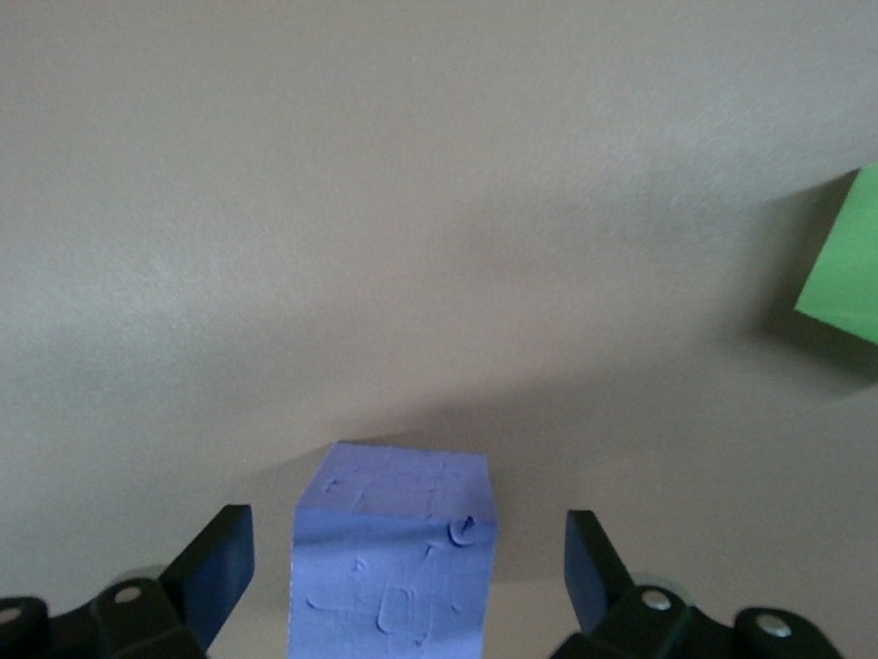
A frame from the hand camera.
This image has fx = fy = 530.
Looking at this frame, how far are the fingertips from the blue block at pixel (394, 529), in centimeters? 0.9 centimeters.
